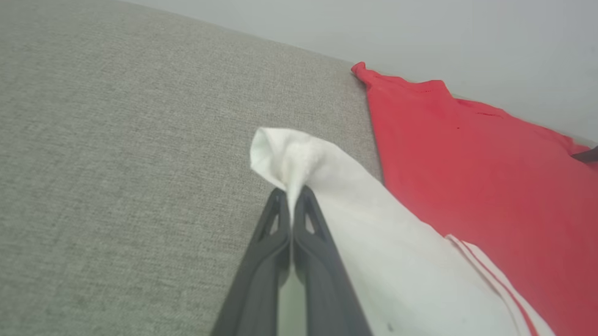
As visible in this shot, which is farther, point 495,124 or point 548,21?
point 548,21

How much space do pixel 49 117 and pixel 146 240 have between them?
100mm

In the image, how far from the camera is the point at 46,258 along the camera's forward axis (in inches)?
4.50

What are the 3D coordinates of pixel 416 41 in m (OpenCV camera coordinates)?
(0.200, -0.217, 0.507)

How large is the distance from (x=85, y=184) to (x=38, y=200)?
0.019 meters

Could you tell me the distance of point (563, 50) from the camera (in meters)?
0.505

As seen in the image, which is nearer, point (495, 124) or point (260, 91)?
point (260, 91)

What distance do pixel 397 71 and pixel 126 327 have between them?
1.811 feet

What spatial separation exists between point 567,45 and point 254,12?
54.6 centimetres

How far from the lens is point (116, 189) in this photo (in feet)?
0.468

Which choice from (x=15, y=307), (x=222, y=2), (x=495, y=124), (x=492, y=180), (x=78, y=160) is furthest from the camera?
(x=222, y=2)

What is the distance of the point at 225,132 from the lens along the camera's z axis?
0.625ft

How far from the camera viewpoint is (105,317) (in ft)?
0.350

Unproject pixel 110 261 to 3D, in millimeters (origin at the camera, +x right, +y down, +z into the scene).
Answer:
(-77, 38, 120)

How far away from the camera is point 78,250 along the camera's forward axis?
0.120 meters

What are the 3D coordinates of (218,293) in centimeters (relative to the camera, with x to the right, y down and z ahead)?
(-3.3, 5.2, 12.2)

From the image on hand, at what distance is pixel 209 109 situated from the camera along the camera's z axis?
20.3cm

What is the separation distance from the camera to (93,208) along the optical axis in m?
0.133

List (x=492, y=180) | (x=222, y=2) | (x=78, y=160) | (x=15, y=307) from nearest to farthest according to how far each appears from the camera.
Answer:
(x=15, y=307) → (x=78, y=160) → (x=492, y=180) → (x=222, y=2)

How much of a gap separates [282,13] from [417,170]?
38.7 cm

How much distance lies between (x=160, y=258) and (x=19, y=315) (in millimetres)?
50

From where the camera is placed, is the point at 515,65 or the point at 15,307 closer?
the point at 15,307

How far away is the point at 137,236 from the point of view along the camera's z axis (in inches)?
5.11
